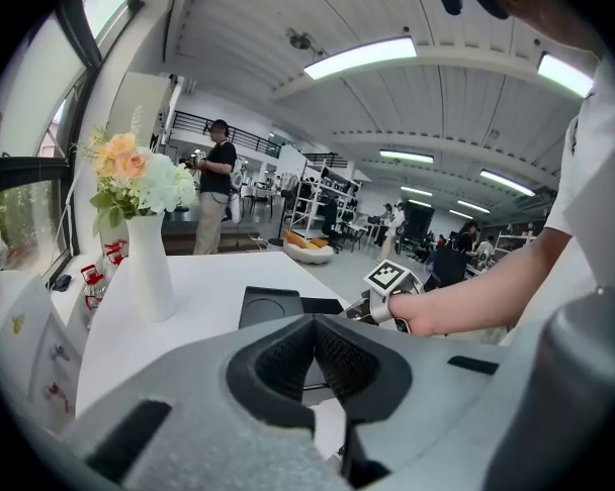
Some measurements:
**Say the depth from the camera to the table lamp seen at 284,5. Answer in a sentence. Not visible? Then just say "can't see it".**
can't see it

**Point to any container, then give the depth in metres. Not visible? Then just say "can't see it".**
271,308, 0.32 meters

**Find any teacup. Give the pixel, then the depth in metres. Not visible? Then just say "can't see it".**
can't see it

